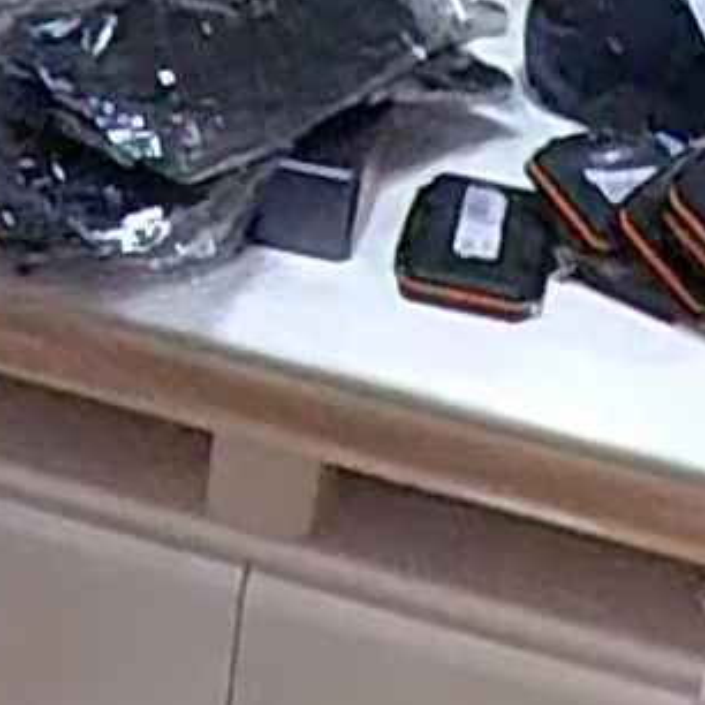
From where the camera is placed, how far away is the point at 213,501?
0.843 meters

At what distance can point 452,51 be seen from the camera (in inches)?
37.52

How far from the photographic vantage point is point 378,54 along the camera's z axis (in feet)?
2.784

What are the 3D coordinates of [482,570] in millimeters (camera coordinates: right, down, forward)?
(68, 114, 826)

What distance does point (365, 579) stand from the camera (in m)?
0.849

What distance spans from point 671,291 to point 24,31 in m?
0.356

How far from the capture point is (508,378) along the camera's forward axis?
77.7 cm

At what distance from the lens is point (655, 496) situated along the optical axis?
765 mm

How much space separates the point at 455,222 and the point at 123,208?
180 millimetres

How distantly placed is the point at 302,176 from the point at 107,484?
20.6cm

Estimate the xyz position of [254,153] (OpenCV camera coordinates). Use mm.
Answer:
(-48, -97, 770)

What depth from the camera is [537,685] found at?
859 mm

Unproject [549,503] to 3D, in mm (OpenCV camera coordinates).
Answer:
(98, 75, 784)

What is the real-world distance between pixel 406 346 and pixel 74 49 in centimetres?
21.8

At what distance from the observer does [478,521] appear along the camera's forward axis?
805 millimetres

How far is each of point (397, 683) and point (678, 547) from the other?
19.5 cm

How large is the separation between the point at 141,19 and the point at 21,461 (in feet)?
0.821

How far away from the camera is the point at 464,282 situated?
0.817 metres
